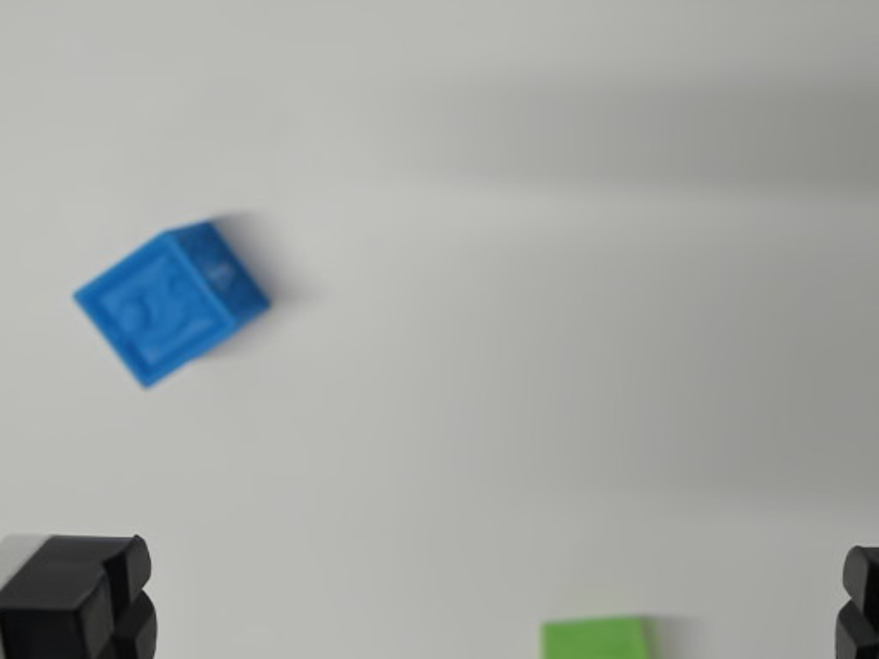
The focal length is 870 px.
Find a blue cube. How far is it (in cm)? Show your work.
Location: (182, 294)
Edge pixels: (110, 343), (235, 257)
Apparent span = √((235 - 110)² + (343 - 257)²) = 152 px
Actual span ≈ 7.1 cm
Distance = focal length · actual span / apparent span = 870 · 7.1 / 152 = 40.6 cm
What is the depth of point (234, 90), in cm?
42.7
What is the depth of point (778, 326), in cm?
44.1
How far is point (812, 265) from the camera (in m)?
0.434
